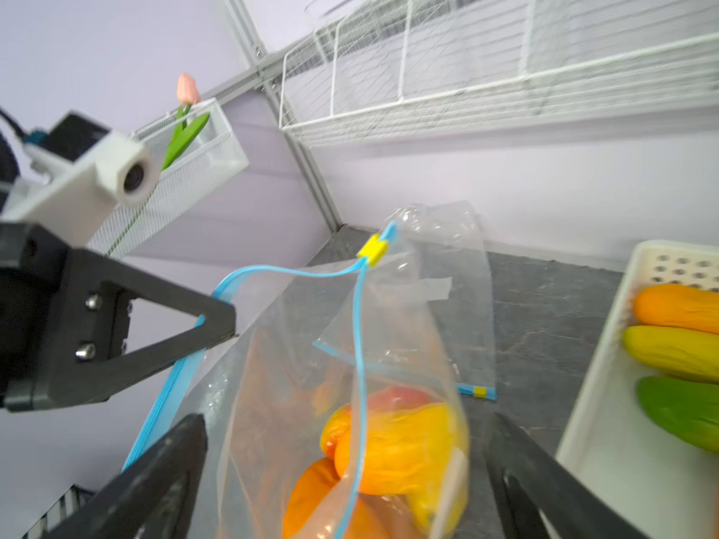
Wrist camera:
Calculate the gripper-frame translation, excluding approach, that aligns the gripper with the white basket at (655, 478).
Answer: right 275 millimeters, then down 188 millimeters
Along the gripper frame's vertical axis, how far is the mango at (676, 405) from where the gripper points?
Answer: down 143 millimeters
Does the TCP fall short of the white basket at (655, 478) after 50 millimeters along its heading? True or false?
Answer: true
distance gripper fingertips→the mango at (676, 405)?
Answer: approx. 360 millimeters
